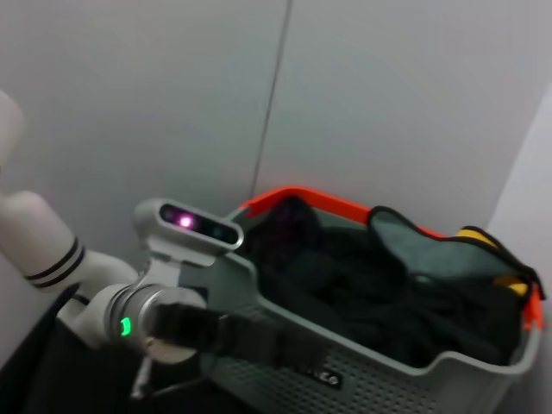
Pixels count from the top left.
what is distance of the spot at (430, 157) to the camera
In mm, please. About 815 millimeters
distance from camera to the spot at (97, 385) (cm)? About 65.5 centimeters
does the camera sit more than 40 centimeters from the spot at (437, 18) Yes
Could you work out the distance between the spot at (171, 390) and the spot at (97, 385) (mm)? About 92 millimeters
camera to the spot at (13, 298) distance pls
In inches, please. About 33.9 inches
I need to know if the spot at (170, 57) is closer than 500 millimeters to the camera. No
